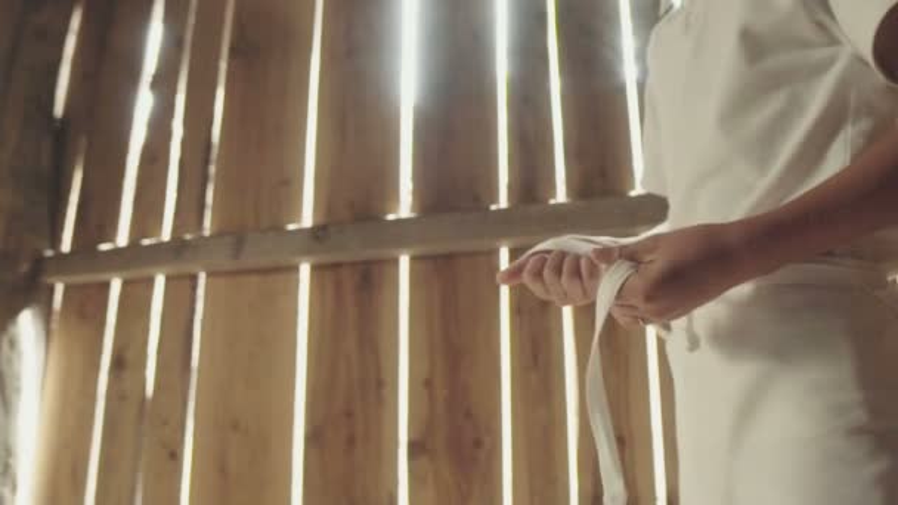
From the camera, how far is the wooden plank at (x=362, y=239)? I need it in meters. 2.18
